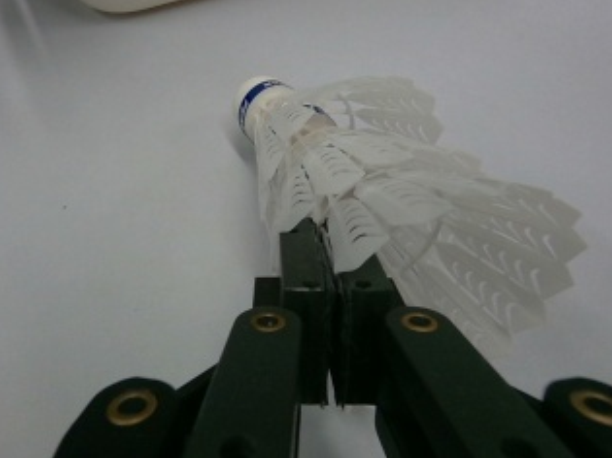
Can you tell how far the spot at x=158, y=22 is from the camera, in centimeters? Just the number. 23.1
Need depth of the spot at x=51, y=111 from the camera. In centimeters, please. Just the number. 18.4
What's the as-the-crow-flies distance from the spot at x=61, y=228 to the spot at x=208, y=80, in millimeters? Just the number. 99
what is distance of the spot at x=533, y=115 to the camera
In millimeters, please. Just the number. 191
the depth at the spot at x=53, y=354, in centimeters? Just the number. 11.9
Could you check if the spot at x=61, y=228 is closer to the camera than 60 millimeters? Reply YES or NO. NO.
